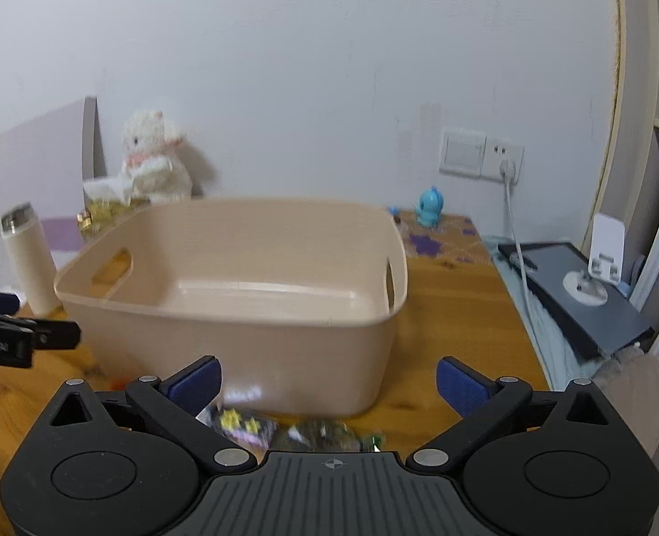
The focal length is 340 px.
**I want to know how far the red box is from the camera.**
I can't find the red box in this picture.

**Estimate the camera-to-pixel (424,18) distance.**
47.4 cm

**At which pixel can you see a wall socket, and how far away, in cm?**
(483,156), 59.3 cm

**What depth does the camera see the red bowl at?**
I don't see a red bowl.

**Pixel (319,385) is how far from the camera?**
22.7 cm

